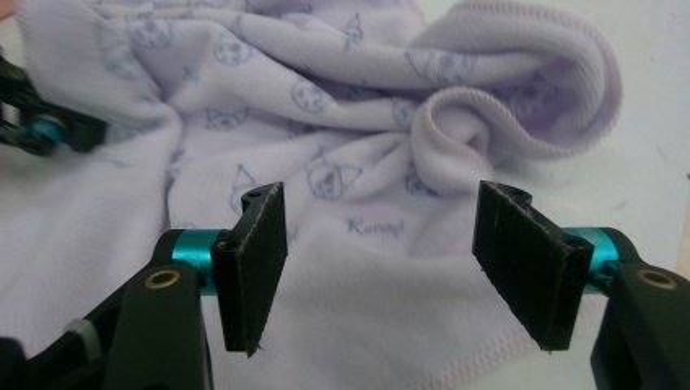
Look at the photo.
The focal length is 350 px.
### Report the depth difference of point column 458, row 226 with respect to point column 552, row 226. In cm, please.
Approximately 7.3 centimeters

